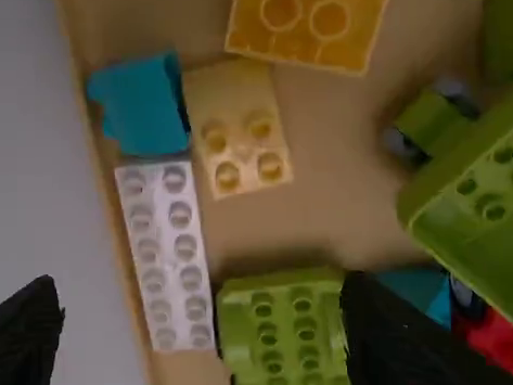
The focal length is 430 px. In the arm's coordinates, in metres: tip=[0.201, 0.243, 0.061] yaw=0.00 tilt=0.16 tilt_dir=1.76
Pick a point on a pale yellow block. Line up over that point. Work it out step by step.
Pale yellow block: at (236, 127)
Going straight down, the gripper lands at: (207, 181)
Error right in the picture: about 0.011 m
Error up in the picture: about 0.021 m
Picture right, in the arm's axes = (cos(yaw), sin(yaw)) = (cos(0.00), sin(0.00)) = (1.000, 0.000)
Picture up, in the arm's axes = (-sin(yaw), cos(yaw)) = (0.000, 1.000)
Move = error right * picture right + error up * picture up = 0.011 * (1.000, 0.000) + 0.021 * (0.000, 1.000) = (0.011, 0.021) m
New position = tip + move = (0.201, 0.243) + (0.011, 0.021) = (0.212, 0.264) m
Length of the move = sqrt(0.011^2 + 0.021^2) = 0.024 m
Lined up before the move (within 0.02 m)? 0.024 >= 0.02, so no
